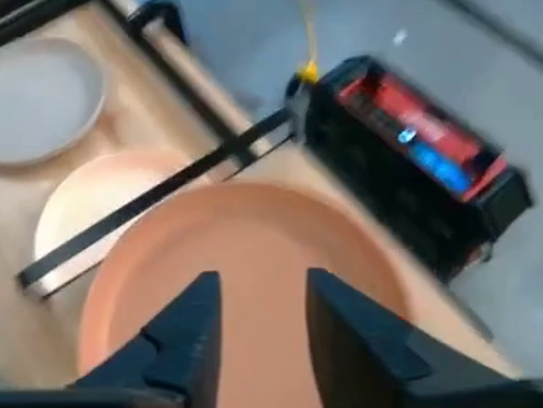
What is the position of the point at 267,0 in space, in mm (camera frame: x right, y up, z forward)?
(-21, 782, 1849)

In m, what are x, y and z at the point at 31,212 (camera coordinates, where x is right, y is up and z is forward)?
(-0.255, -0.009, 0.482)

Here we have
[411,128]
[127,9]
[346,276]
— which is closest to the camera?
[346,276]

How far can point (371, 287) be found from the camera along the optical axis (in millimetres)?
289

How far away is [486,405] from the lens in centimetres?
4.8

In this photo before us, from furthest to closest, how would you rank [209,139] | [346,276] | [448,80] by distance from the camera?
1. [448,80]
2. [209,139]
3. [346,276]

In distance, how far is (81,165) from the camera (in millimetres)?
487

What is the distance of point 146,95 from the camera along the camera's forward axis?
55.5cm

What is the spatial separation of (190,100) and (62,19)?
0.241 metres

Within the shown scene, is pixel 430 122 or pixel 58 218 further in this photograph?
pixel 430 122

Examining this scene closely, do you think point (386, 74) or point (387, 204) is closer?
point (386, 74)

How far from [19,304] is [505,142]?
4.905ft

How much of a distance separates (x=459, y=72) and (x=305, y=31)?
0.549m

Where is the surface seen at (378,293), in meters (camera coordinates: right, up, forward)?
(0.062, -0.052, 0.286)

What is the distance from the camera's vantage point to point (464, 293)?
51.69 inches

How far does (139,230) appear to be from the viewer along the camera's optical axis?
0.978ft

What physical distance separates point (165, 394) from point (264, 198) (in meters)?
0.258

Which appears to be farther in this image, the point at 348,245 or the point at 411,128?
the point at 411,128

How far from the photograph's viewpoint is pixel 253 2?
1.844 metres

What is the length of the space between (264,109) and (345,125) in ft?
1.586

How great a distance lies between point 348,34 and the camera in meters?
1.764

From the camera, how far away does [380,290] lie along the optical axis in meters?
0.286

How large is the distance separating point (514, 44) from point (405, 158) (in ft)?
3.224
